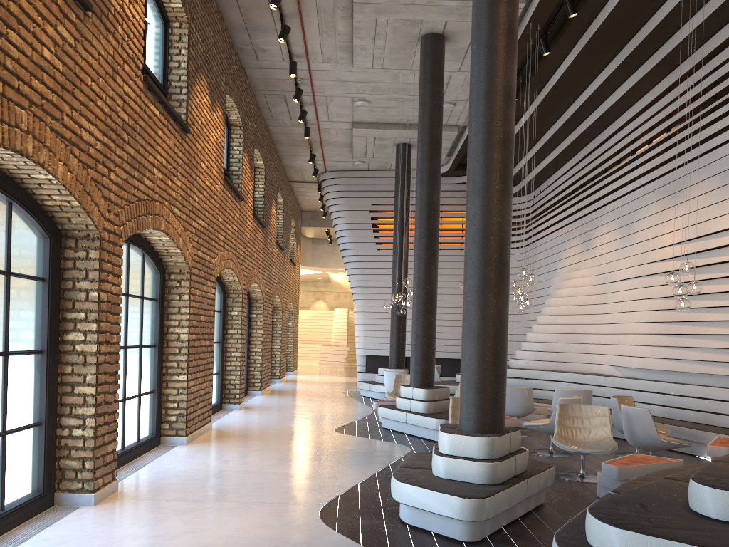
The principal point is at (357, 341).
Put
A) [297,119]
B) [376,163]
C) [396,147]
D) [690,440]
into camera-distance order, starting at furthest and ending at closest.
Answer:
[376,163] > [396,147] > [297,119] > [690,440]

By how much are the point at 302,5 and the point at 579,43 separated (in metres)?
4.11

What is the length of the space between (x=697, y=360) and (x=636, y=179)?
3.27m

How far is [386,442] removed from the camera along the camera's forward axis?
8.63 meters

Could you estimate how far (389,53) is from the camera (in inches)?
397

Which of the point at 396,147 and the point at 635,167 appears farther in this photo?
the point at 396,147

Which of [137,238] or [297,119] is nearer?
[137,238]

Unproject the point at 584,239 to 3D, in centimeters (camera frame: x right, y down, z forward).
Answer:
(444, -199, 1227)

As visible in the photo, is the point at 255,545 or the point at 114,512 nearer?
the point at 255,545

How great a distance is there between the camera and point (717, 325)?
8309 millimetres

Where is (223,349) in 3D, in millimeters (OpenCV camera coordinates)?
(-2495, 148, 11745)

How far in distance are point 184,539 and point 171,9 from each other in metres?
6.12

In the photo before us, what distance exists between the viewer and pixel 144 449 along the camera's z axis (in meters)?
7.35

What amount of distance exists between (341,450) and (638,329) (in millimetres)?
5255

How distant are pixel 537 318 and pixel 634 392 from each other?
11.2ft

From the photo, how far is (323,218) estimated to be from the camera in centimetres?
2396

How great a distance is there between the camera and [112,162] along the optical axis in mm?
5369

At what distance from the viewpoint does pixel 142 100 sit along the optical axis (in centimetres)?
601

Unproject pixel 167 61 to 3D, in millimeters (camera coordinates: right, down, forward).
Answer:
(-2271, -3351, 7519)

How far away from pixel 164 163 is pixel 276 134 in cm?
859

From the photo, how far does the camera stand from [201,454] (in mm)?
7433

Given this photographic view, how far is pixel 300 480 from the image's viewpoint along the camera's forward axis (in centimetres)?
625

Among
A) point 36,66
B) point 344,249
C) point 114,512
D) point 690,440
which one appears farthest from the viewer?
point 344,249
